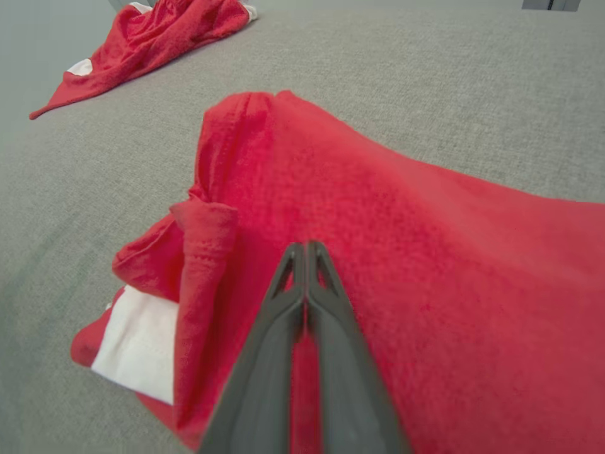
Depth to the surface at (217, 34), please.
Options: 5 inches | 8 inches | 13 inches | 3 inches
13 inches
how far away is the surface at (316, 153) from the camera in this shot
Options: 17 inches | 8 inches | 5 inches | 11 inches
5 inches
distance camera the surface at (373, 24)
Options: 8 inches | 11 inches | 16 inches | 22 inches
11 inches
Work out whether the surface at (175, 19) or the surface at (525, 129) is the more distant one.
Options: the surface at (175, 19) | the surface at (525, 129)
the surface at (175, 19)
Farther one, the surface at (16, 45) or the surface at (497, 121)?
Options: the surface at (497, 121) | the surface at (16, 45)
the surface at (16, 45)
